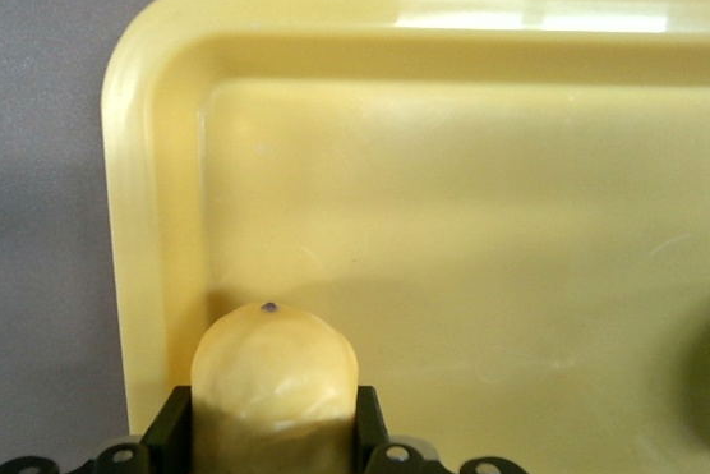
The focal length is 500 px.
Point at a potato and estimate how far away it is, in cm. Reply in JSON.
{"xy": [272, 383], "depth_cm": 12.9}
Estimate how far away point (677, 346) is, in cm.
20.0
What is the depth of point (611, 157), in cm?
18.3
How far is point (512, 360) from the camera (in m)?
0.20
